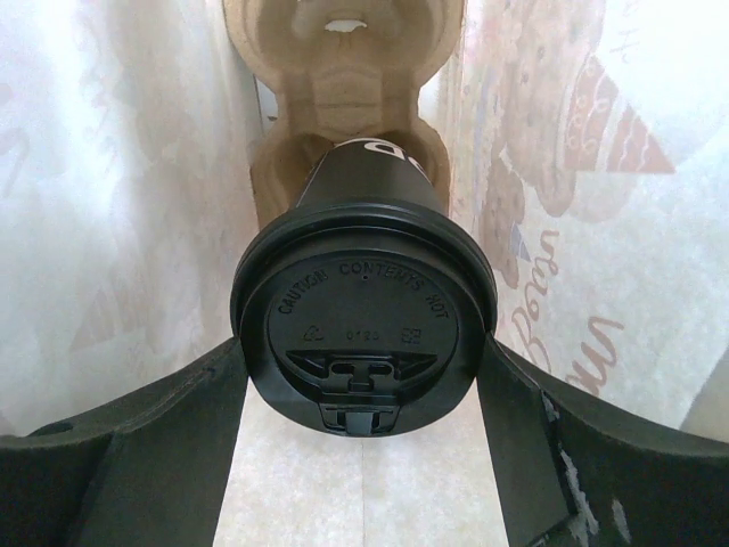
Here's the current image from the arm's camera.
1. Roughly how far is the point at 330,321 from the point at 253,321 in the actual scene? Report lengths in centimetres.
2.2cm
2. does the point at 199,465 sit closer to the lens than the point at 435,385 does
yes
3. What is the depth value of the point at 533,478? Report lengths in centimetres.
8.1cm
